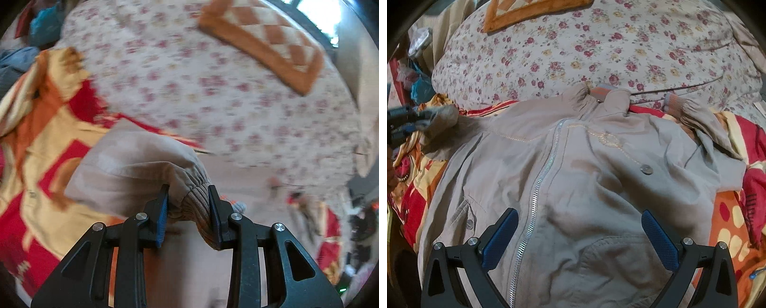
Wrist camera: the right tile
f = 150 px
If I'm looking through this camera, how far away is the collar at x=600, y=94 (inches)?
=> About 12.2 in.
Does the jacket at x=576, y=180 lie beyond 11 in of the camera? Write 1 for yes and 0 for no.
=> 0
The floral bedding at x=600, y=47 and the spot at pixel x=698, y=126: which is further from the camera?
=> The floral bedding at x=600, y=47 is the more distant one.
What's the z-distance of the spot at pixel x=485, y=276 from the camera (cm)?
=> Maybe 4.0 cm.
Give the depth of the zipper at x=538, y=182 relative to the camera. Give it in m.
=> Close to 0.176 m.
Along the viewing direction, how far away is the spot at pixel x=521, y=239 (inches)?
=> That's 5.3 in.
